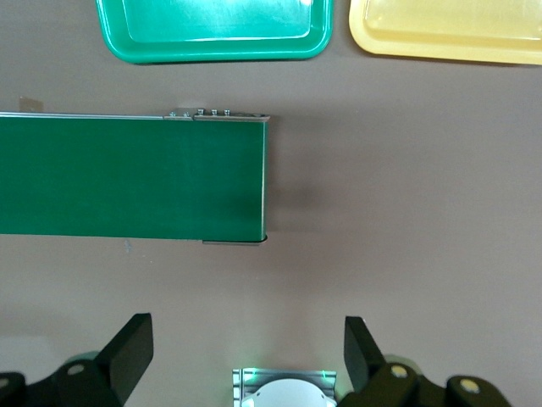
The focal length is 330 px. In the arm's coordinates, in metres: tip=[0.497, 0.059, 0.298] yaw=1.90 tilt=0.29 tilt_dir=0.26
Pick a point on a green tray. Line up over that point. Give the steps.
Green tray: at (146, 31)
Spot straight below the gripper: (265, 175)
Offset right in the picture ~ -0.138 m
Offset up in the picture ~ 0.157 m
Picture right, in the arm's axes = (cos(yaw), sin(yaw)) = (cos(1.90), sin(1.90)) = (-0.323, 0.946)
Picture up, in the arm's axes = (-sin(yaw), cos(yaw)) = (-0.946, -0.323)
Move = offset right * picture right + offset up * picture up = -0.138 * (-0.323, 0.946) + 0.157 * (-0.946, -0.323) = (-0.104, -0.181) m
New position = tip + move = (0.497, 0.059) + (-0.104, -0.181) = (0.393, -0.122) m
Length of the move = sqrt((-0.104)**2 + (-0.181)**2) = 0.209 m
Lined up before moving (within 0.02 m)? 0.209 >= 0.02, so no
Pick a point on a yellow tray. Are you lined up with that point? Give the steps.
Yellow tray: at (471, 30)
Spot straight below the gripper: (265, 175)
Offset right in the picture ~ 0.239 m
Offset up in the picture ~ 0.154 m
Picture right, in the arm's axes = (cos(yaw), sin(yaw)) = (cos(1.90), sin(1.90)) = (-0.323, 0.946)
Picture up, in the arm's axes = (-sin(yaw), cos(yaw)) = (-0.946, -0.323)
Move = offset right * picture right + offset up * picture up = 0.239 * (-0.323, 0.946) + 0.154 * (-0.946, -0.323) = (-0.223, 0.176) m
New position = tip + move = (0.497, 0.059) + (-0.223, 0.176) = (0.274, 0.235) m
Length of the move = sqrt((-0.223)**2 + 0.176**2) = 0.284 m
Lined up (within 0.02 m)? 0.284 >= 0.02, so no
